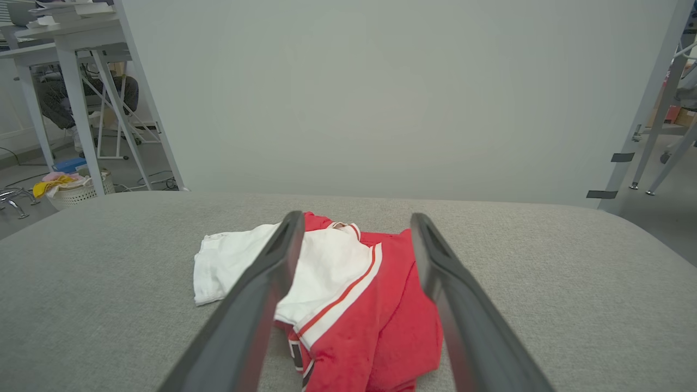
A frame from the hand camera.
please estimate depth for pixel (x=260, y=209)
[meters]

about 0.454 m

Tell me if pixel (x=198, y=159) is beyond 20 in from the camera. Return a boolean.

true

